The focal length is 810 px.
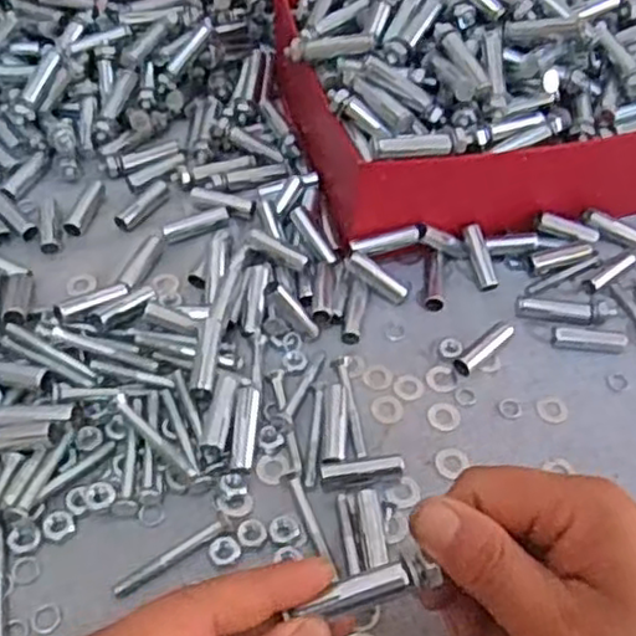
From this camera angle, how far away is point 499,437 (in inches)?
16.15

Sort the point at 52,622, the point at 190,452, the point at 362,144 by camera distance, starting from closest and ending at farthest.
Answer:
the point at 52,622 → the point at 190,452 → the point at 362,144

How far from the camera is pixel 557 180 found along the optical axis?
483 mm

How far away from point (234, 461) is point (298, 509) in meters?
0.038

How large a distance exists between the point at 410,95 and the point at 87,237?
204mm

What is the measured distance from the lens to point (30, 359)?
1.357 feet

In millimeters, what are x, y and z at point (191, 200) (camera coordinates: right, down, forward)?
(-77, -73, 503)

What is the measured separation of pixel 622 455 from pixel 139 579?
9.41 inches

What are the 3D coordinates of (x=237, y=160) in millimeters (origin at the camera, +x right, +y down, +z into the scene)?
(-51, -101, 520)

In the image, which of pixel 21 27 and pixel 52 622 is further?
pixel 21 27

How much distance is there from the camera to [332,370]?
42.6 centimetres

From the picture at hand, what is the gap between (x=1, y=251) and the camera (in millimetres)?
465

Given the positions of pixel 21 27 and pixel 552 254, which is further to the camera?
pixel 21 27

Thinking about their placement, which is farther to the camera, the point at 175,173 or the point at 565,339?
the point at 175,173

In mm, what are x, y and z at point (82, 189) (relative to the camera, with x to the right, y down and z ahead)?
(-143, -79, 501)

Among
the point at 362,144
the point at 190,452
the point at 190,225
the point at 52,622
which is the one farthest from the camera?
the point at 190,225

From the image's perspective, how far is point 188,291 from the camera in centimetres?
46.3

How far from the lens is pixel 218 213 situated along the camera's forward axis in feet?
1.608

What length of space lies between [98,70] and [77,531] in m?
0.311

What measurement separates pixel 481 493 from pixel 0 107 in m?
0.420

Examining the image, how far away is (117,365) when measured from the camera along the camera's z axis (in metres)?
0.414

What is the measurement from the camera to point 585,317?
45.5 cm

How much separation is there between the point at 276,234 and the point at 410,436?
0.470 ft
